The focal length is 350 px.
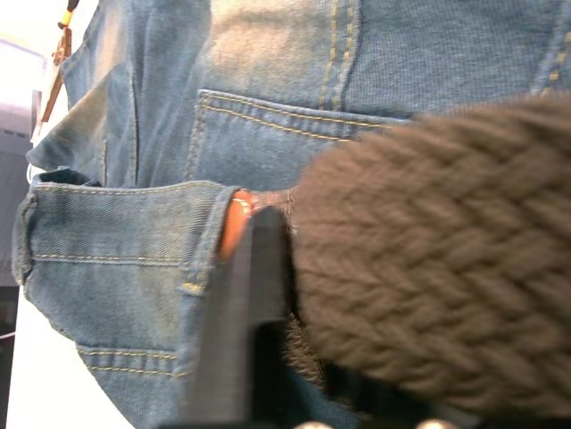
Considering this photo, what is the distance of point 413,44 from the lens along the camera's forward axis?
0.120 m

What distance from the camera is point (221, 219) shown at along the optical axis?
12.6cm

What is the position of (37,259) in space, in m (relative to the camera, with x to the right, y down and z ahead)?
(-0.123, 0.024, 0.171)

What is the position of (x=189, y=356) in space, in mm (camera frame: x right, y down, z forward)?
(-35, 53, 128)

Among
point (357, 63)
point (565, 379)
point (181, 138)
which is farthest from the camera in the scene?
point (181, 138)

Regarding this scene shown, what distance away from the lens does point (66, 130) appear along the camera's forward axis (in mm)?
379

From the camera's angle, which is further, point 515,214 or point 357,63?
point 357,63

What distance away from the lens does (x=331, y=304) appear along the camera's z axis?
66 millimetres

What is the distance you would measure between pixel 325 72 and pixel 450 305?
0.360 ft

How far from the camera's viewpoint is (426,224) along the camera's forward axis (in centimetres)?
6.6

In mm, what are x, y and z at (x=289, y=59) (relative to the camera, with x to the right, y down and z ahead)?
(2, -68, 156)

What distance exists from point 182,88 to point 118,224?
0.109 metres

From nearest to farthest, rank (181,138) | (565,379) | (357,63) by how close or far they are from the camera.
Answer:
(565,379) < (357,63) < (181,138)

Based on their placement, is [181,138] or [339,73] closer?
[339,73]

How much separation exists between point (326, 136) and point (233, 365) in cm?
10.0

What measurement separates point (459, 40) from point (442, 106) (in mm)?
21

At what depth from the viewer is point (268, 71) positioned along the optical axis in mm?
164

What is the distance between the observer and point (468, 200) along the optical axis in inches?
2.50

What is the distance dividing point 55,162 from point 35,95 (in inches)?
16.57

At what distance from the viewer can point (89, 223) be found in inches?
6.55

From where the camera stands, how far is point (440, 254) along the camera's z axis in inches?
2.54

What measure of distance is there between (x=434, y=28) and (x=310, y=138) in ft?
0.191
